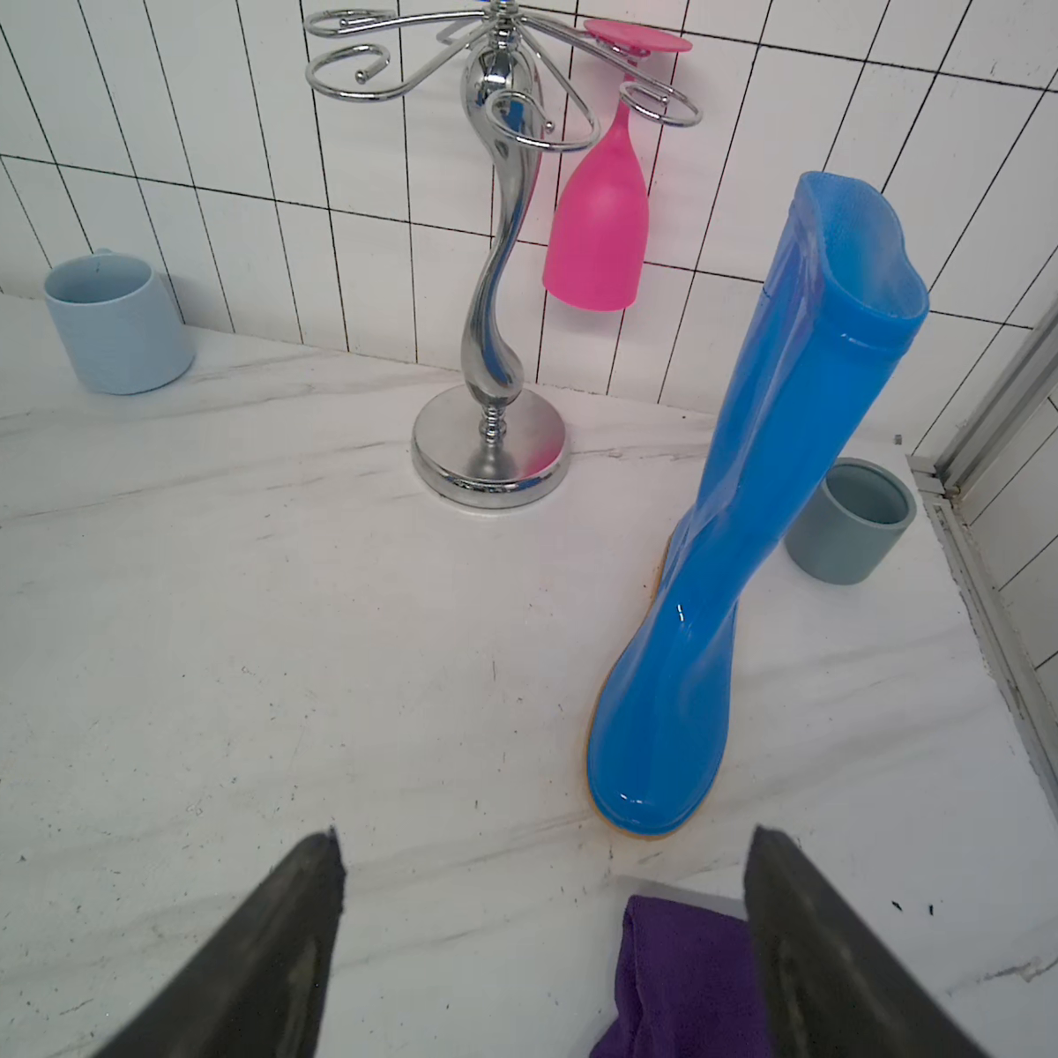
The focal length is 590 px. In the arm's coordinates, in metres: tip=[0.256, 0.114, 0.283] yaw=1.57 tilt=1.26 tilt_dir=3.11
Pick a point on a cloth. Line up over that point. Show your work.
Cloth: pixel (683, 972)
Where the gripper would land: below the image
Offset right in the image ≈ 0.079 m
Offset up in the image ≈ 0.032 m
Image right, in the arm's axes = (cos(yaw), sin(yaw)) = (cos(1.57), sin(1.57)) = (0.001, 1.000)
Image up, in the arm's axes = (-sin(yaw), cos(yaw)) = (-1.000, 0.001)
Move = offset right × image right + offset up × image up = 0.079 × (0.001, 1.000) + 0.032 × (-1.000, 0.001) = (-0.032, 0.079) m
New position = tip + move = (0.256, 0.114) + (-0.032, 0.079) = (0.224, 0.193) m
Length of the move = √((-0.032)² + 0.079²) = 0.085 m
Lined up before the move (within 0.02 m)? 0.085 ≥ 0.02, so no
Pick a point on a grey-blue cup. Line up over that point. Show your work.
Grey-blue cup: pixel (851, 521)
Where the gripper would land: below the image
Offset right in the image ≈ 0.241 m
Offset up in the image ≈ 0.296 m
Image right, in the arm's axes = (cos(yaw), sin(yaw)) = (cos(1.57), sin(1.57)) = (0.001, 1.000)
Image up, in the arm's axes = (-sin(yaw), cos(yaw)) = (-1.000, 0.001)
Move = offset right × image right + offset up × image up = 0.241 × (0.001, 1.000) + 0.296 × (-1.000, 0.001) = (-0.296, 0.241) m
New position = tip + move = (0.256, 0.114) + (-0.296, 0.241) = (-0.040, 0.355) m
Length of the move = √((-0.296)² + 0.241²) = 0.382 m
Lined up before the move (within 0.02 m)? 0.382 ≥ 0.02, so no
